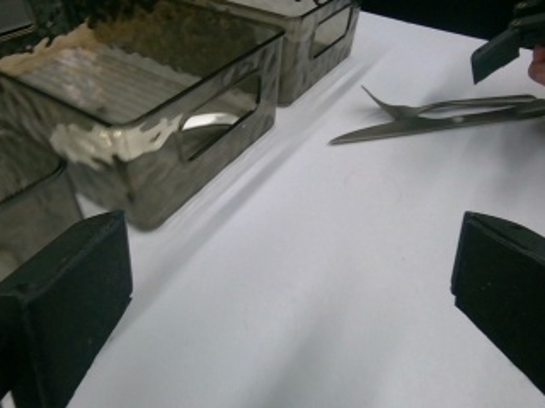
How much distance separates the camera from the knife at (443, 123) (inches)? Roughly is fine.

13 in

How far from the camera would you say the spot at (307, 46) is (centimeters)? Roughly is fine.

30 cm

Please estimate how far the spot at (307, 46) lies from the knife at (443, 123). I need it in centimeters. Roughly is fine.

13 cm

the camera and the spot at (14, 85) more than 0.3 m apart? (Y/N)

N

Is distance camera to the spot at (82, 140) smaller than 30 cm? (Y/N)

Y

